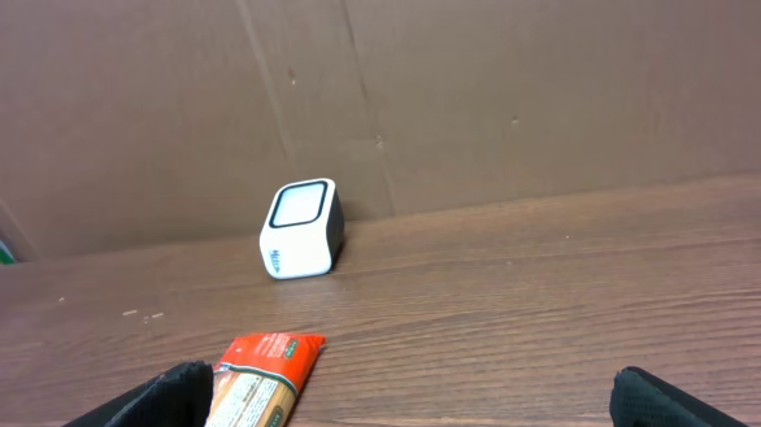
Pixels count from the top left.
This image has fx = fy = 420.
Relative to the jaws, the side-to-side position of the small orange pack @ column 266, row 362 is 4.8 in left.
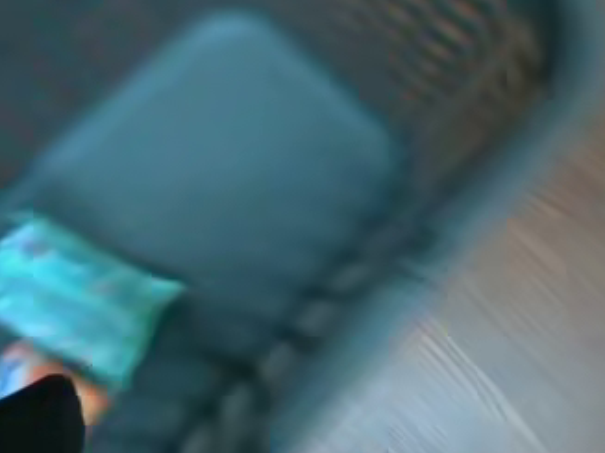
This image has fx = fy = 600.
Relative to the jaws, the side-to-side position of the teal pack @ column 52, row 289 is 9.4 in left.
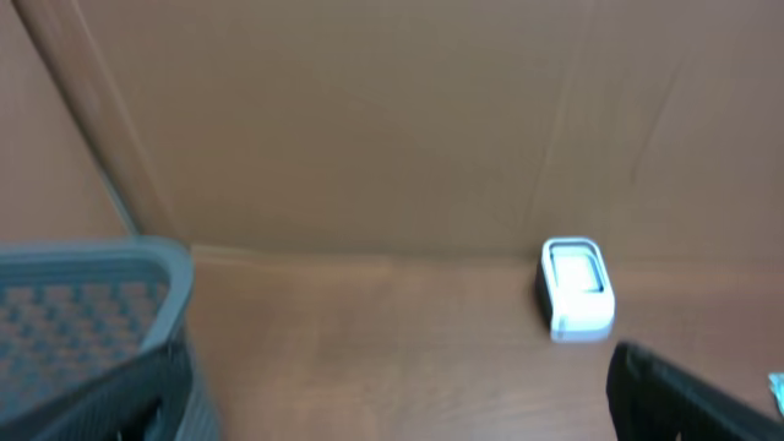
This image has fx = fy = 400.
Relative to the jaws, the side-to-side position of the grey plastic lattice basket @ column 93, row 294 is 11.1 in left.
